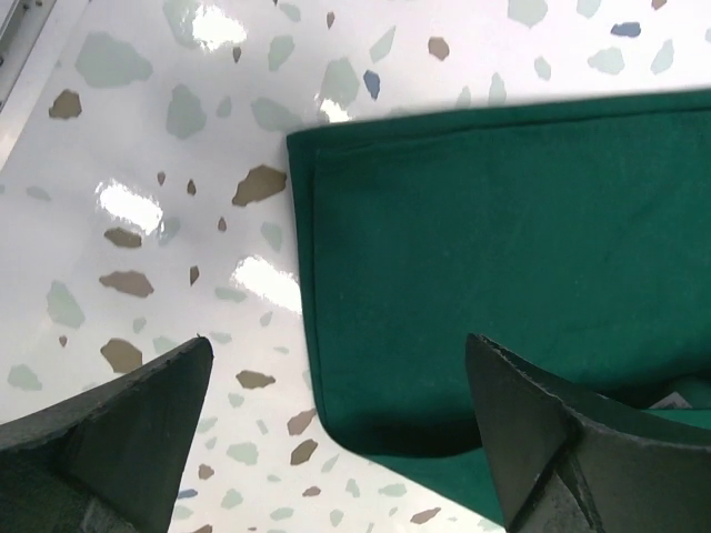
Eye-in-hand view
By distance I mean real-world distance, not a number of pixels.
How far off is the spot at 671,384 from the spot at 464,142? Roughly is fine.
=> 247 mm
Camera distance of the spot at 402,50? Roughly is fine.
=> 176 mm
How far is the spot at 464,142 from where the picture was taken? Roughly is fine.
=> 196 mm
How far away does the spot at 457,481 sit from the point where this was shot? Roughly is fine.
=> 291 mm
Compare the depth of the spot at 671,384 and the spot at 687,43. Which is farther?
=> The spot at 671,384
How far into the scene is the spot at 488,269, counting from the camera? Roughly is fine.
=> 228 mm
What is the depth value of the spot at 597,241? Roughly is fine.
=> 239 mm
